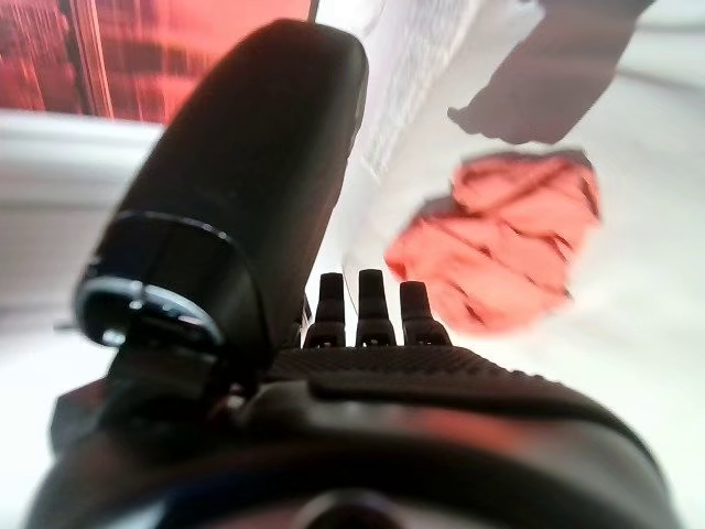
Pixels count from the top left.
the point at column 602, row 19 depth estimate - 32.9 centimeters
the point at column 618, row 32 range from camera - 31.6 centimeters
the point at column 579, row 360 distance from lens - 26.8 centimeters
